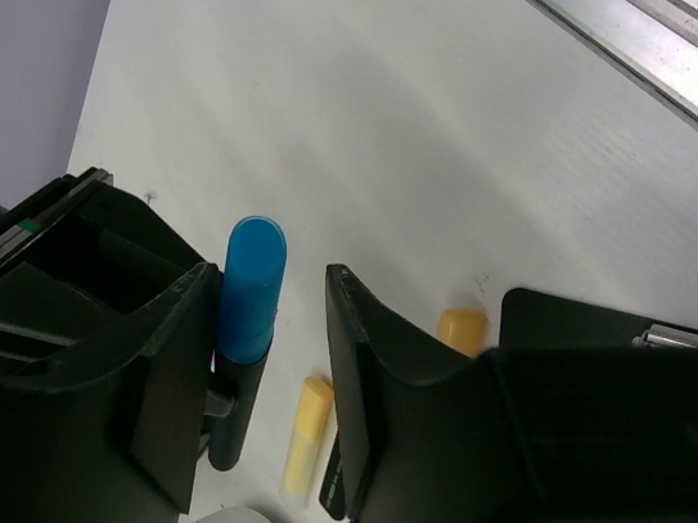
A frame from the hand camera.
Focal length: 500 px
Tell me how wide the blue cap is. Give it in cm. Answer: 1.4 centimeters
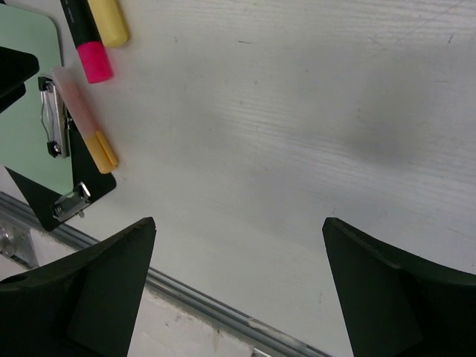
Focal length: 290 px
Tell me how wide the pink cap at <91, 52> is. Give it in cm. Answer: 2.5 centimeters
